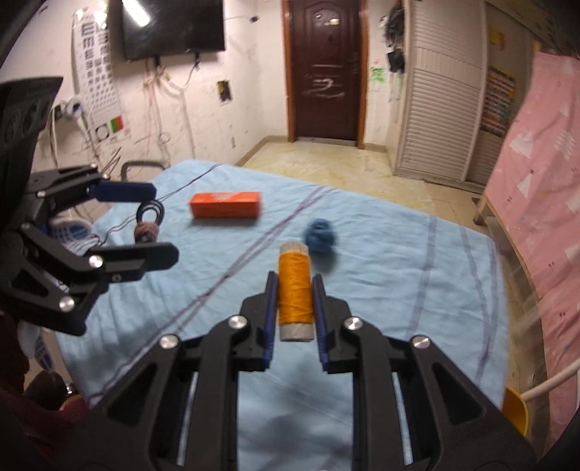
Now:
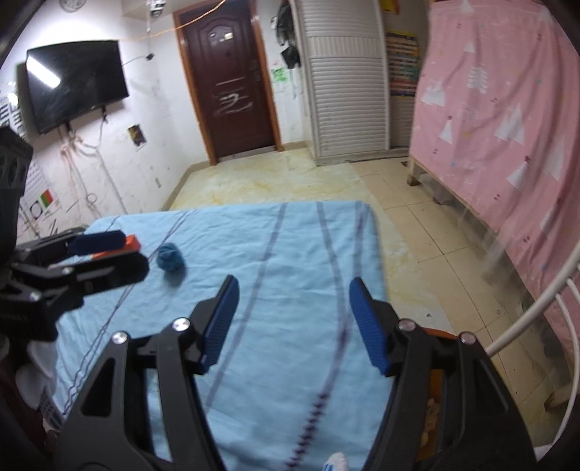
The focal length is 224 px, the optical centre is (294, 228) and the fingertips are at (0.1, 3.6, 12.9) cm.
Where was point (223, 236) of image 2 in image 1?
[378, 230]
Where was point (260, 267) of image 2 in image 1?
[422, 276]
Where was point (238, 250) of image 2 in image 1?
[399, 251]
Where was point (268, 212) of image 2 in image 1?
[420, 221]
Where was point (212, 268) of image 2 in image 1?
[369, 263]
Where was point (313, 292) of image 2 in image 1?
[467, 312]
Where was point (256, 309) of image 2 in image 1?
[422, 320]
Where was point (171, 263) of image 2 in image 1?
[327, 244]
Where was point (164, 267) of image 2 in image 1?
[315, 246]
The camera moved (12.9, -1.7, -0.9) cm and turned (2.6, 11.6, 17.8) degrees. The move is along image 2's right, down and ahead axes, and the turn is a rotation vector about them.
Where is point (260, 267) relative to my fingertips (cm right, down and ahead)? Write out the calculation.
Same point in image 1: (422, 276)
Lens distortion: too large to triangulate
Estimated depth ≈ 21.8 cm
Right of the camera = (x - centre x) * depth / focal length = (260 - 294) * 21.8 / 224 = -3.3 cm
Down from the camera = (y - centre y) * depth / focal length = (267 - 228) * 21.8 / 224 = 3.8 cm
Offset = (right, down, depth) - fingertips = (-3.3, 3.8, 21.8) - (0.1, 3.6, 12.9) = (-3.4, 0.2, 8.9) cm
Between the fingers? no
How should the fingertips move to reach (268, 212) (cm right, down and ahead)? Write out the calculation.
Same point in image 1: (420, 221)
Lens distortion: too large to triangulate
Estimated depth ≈ 28.2 cm
Right of the camera = (x - centre x) * depth / focal length = (268 - 294) * 28.2 / 224 = -3.3 cm
Down from the camera = (y - centre y) * depth / focal length = (212 - 228) * 28.2 / 224 = -2.0 cm
Offset = (right, down, depth) - fingertips = (-3.3, -2.0, 28.2) - (0.1, 3.6, 12.9) = (-3.4, -5.6, 15.3) cm
Between the fingers? no
